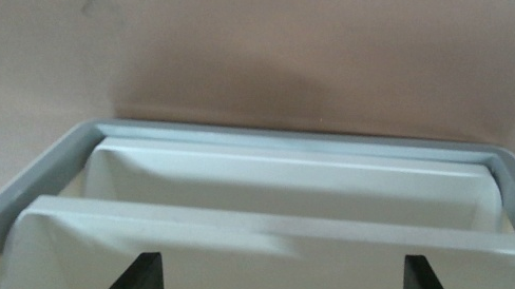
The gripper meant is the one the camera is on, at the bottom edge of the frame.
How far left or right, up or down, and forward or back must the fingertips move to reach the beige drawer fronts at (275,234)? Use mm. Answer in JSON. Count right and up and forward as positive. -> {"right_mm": -6, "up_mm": 7, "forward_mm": 30}
